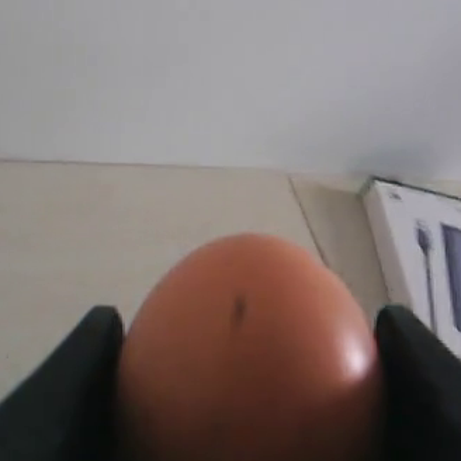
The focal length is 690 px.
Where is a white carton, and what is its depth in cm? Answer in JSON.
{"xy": [444, 267], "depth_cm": 53.9}
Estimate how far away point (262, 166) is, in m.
0.557
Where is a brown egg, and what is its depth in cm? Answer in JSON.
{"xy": [248, 415], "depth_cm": 8.8}
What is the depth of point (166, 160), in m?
0.518
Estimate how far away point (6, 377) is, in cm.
37.8
